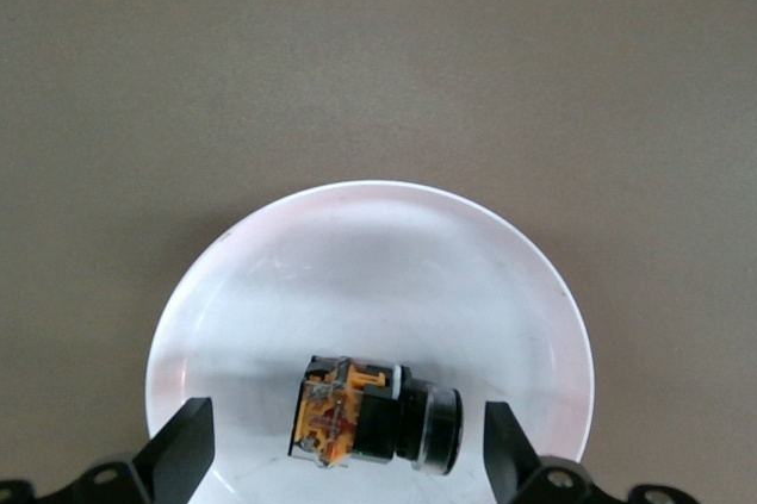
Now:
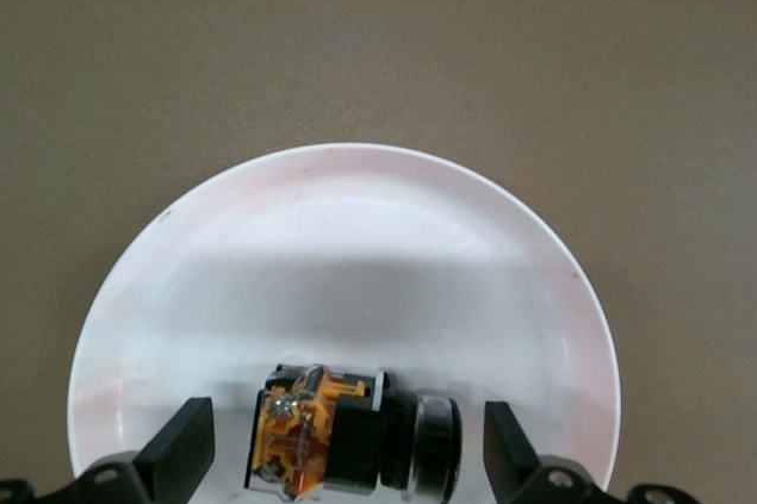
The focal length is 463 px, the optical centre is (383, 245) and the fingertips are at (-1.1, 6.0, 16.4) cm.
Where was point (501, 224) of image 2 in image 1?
[502, 248]
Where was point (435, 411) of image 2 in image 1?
[442, 400]
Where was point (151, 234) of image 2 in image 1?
[212, 251]
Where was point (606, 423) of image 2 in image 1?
[582, 411]
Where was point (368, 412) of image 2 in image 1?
[389, 401]
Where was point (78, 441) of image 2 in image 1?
[153, 404]
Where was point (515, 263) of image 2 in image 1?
[512, 279]
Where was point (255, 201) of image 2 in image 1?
[296, 222]
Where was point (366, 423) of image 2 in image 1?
[387, 409]
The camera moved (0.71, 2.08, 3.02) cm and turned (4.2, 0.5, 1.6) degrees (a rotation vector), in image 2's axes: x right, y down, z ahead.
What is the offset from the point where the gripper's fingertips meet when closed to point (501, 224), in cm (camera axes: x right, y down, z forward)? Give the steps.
Match in image 1: (502, 248)
Lens distortion: small
Corrected for the turn = (502, 248) rotated by (-4.2, -0.5, -1.6) degrees = (499, 279)
Disparity in y = 279 - 224 = 55 px
Pixels from centre = 279 - 245 = 34 px
Depth = (focal length · move down - pixels from centre · move ahead) / disparity = (463 · 2.08 - 34 · 3.02) / 55 = (963.04 - 102.68) / 55 = 860.36 / 55 = 15.6 cm
Right of the camera = (x - centre x) · depth / focal length = (501 - 383) · 15.6 / 463 = 4.0 cm
Down from the camera = (y - centre y) · depth / focal length = (224 - 245) · 15.6 / 463 = -0.7 cm
From the fingertips = (right, down, depth) - fingertips = (4.0, -0.7, 15.6) - (-1.1, 6.0, 16.4) = (5.1, -6.7, -0.8) cm
Between the fingers? no
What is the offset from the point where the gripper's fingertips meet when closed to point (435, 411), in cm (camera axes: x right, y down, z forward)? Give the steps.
Match in image 1: (442, 400)
Lens distortion: small
Corrected for the turn = (442, 400) rotated by (-4.2, -0.5, -1.6) degrees = (444, 437)
Disparity in y = 437 - 411 = 26 px
Pixels from centre = 437 - 245 = 192 px
Depth = (focal length · move down - pixels from centre · move ahead) / disparity = (463 · 2.08 - 192 · 3.02) / 26 = (963.04 - 579.84) / 26 = 383.2 / 26 = 14.7 cm
Right of the camera = (x - centre x) · depth / focal length = (435 - 383) · 14.7 / 463 = 1.7 cm
Down from the camera = (y - centre y) · depth / focal length = (411 - 245) · 14.7 / 463 = 5.3 cm
From the fingertips = (right, down, depth) - fingertips = (1.7, 5.3, 14.7) - (-1.1, 6.0, 16.4) = (2.8, -0.7, -1.7) cm
Between the fingers? maybe
